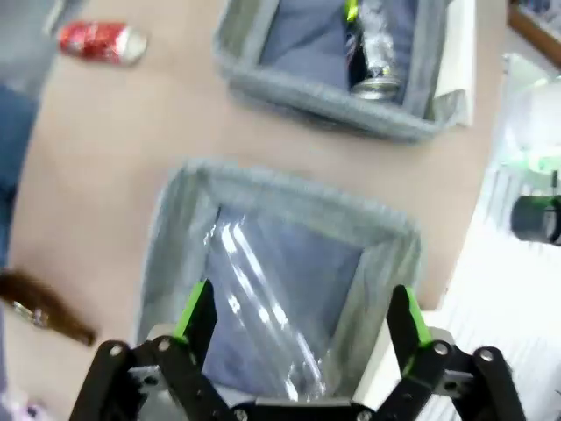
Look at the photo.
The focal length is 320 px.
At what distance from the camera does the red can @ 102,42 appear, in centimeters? 30.2 centimeters
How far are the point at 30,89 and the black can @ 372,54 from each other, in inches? 72.3 inches
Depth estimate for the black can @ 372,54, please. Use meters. 0.269 meters
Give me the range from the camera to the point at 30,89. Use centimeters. 125.0 centimeters
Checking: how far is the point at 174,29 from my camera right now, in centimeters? 34.1 centimeters
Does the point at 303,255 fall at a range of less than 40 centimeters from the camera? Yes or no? yes
